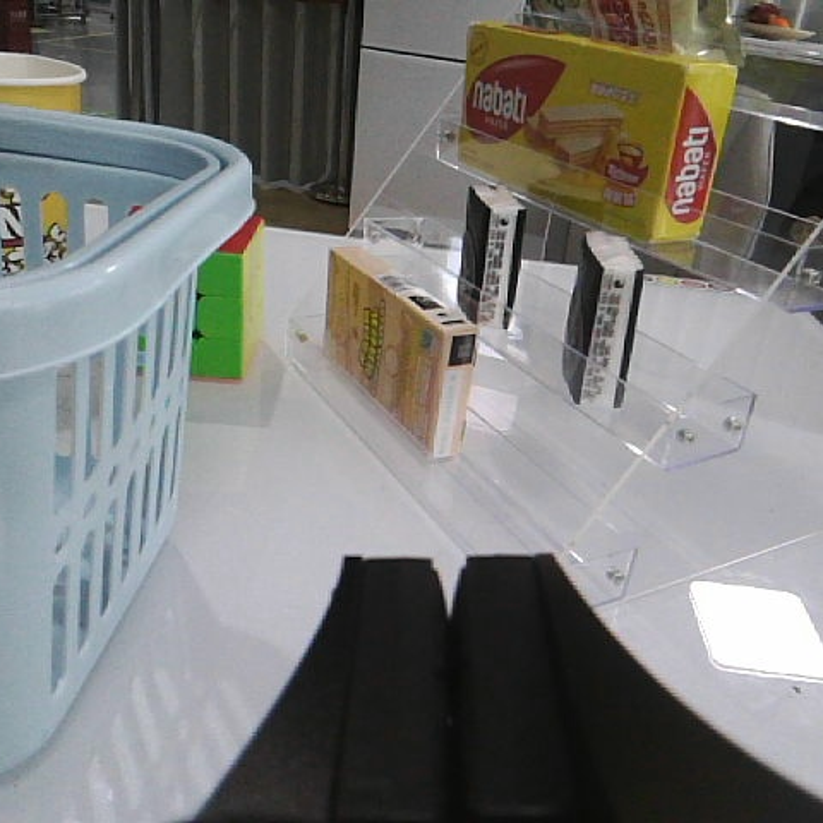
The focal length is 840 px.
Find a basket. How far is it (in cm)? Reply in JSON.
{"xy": [40, 378], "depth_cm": 20.9}
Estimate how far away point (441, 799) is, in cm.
7.4
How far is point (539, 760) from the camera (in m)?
0.078
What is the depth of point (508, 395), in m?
0.598
